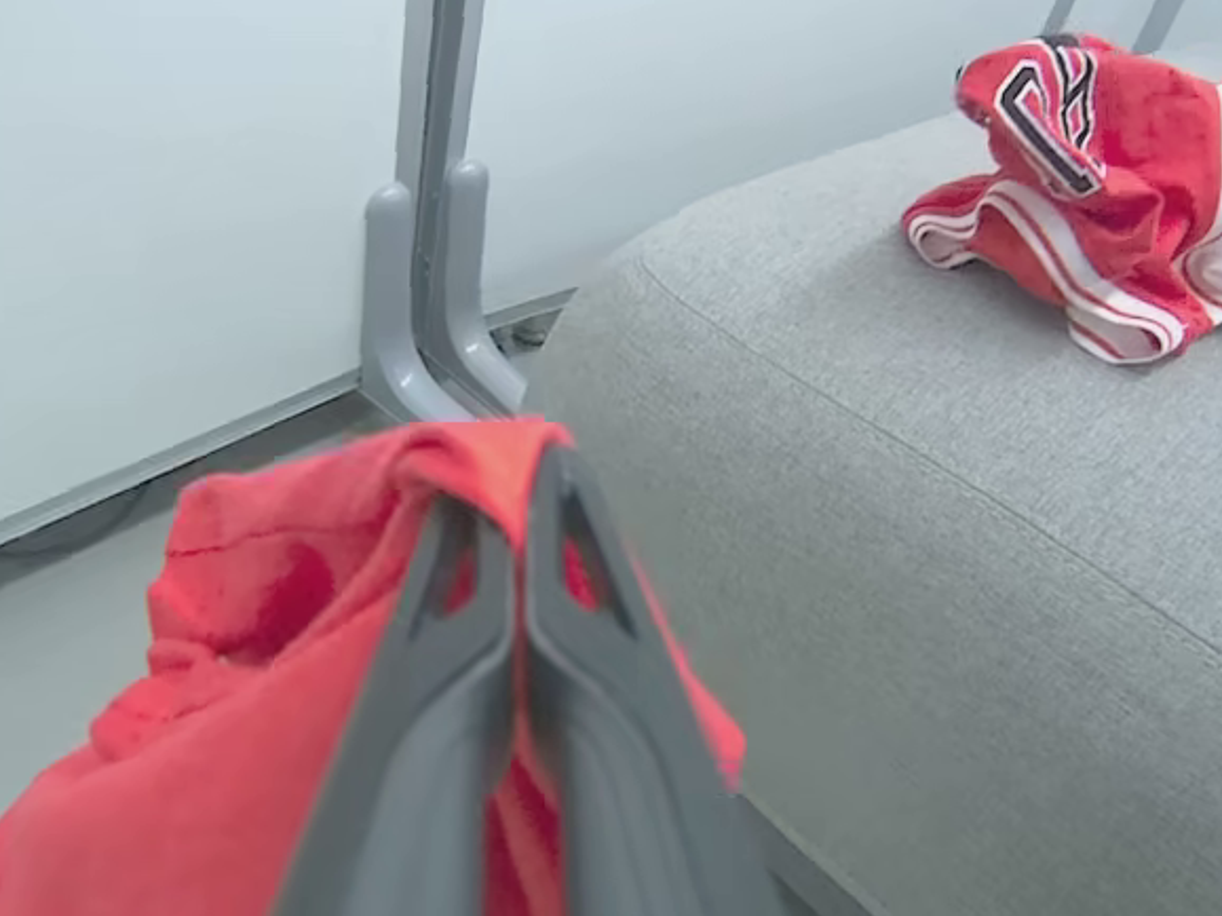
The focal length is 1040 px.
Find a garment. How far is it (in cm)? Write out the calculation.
Pixel: (1149, 210)
Endpoints: (1098, 355), (1197, 76)
Size in the image = √((1197 − 1098)² + (355 − 76)²) = 296 px
Real size ≈ 12.8 cm
Depth = focal length × real size ÷ size in the image = 1040 × 12.8 ÷ 296 = 45.0 cm
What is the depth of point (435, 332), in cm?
87.9
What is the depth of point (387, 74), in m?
0.707
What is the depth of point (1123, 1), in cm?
147.0
